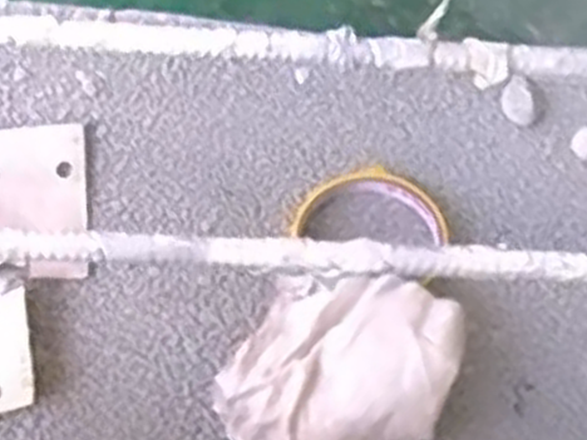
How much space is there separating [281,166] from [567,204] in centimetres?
17.7

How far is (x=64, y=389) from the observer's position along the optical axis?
546 mm

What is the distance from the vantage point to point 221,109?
2.029 feet

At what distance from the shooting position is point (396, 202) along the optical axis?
608 mm

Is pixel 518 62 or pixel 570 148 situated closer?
pixel 518 62

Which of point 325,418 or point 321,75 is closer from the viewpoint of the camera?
point 325,418

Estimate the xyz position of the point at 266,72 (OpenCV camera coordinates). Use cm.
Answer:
(-1.8, -9.6, 63.3)

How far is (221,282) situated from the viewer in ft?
1.891

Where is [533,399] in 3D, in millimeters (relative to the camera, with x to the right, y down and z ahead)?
(135, 101, 566)

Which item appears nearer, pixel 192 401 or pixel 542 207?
pixel 192 401

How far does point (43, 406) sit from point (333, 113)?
25.5 cm

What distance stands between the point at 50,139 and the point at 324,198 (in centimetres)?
17.2

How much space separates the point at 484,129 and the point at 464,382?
166 mm

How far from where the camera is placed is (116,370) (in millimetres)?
552

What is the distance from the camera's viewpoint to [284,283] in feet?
1.852

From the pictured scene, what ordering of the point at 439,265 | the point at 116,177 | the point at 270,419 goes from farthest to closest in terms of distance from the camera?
1. the point at 116,177
2. the point at 270,419
3. the point at 439,265

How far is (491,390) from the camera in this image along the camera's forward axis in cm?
56.4

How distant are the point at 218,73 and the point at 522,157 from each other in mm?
198

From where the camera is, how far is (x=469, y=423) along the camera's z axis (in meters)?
0.557

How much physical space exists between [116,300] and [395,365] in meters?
0.165

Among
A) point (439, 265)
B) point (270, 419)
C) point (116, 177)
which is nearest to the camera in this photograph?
point (439, 265)

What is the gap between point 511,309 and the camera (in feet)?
1.937

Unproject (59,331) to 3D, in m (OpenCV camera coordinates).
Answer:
(-0.135, 0.065, 0.556)
